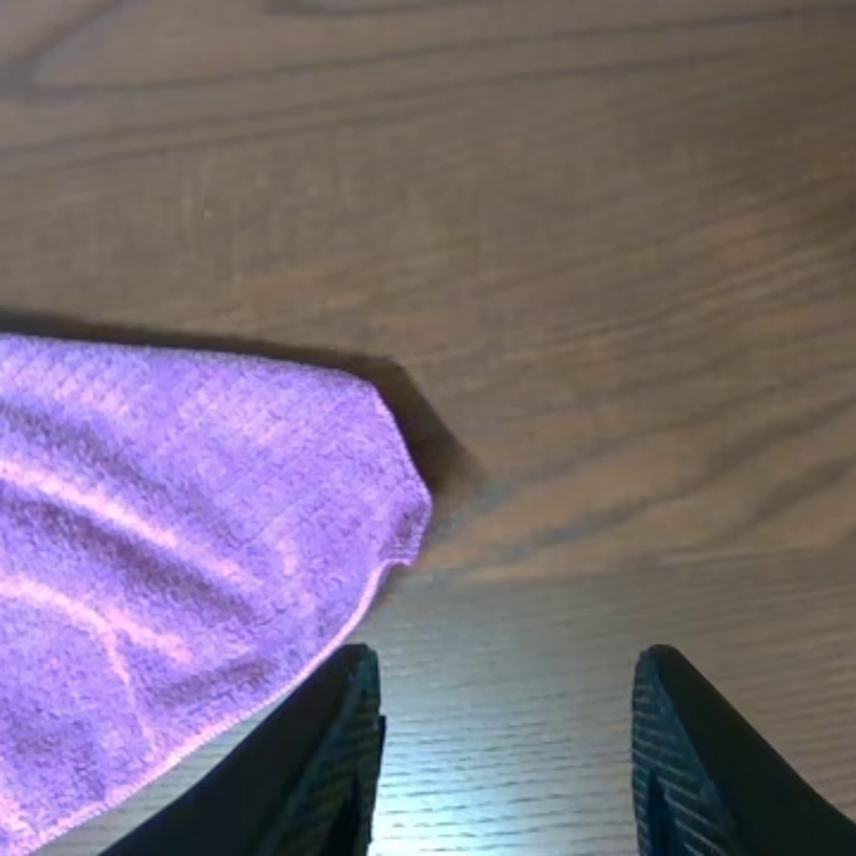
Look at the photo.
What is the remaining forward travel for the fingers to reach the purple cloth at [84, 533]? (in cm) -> Still 18 centimetres.
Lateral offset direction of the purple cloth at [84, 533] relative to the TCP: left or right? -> Hmm, left.
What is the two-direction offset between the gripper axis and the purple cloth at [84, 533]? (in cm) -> Move the gripper 16 centimetres left and 9 centimetres down.
